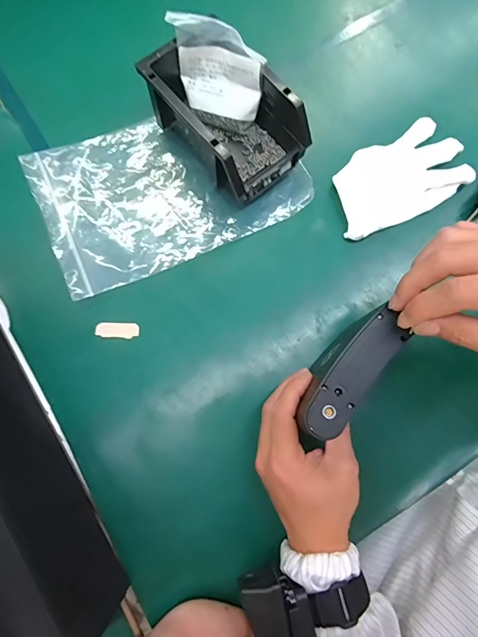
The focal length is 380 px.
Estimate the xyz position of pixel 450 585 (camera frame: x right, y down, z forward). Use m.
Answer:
(0.162, 0.204, 0.288)

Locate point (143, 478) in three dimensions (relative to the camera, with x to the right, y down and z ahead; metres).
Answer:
(-0.090, 0.151, 0.354)

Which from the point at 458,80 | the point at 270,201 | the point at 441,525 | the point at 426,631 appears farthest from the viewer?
the point at 458,80

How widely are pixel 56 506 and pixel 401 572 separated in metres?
0.302

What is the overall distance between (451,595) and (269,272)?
308 mm

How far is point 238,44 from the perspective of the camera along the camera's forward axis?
358 millimetres

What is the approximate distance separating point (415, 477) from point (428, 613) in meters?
0.103

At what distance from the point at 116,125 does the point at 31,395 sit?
30.6 cm

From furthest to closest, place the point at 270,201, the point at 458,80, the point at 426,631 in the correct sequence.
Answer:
the point at 458,80 > the point at 270,201 > the point at 426,631

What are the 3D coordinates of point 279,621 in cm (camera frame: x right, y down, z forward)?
(2.9, 21.4, 26.6)

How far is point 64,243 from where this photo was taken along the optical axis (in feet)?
1.246

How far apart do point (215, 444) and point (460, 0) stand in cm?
62.5

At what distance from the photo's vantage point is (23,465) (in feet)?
0.924

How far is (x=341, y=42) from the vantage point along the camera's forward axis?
481 mm

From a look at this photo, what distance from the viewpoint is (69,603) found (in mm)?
244

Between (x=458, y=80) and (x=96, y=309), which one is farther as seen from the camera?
(x=458, y=80)

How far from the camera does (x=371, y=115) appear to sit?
455 millimetres

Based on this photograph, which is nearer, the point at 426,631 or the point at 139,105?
the point at 426,631

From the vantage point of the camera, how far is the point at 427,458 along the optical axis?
1.158 feet

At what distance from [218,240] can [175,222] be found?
51mm

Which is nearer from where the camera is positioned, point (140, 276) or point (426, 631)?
point (426, 631)

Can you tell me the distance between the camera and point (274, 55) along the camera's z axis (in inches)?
18.44

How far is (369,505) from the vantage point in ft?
1.140
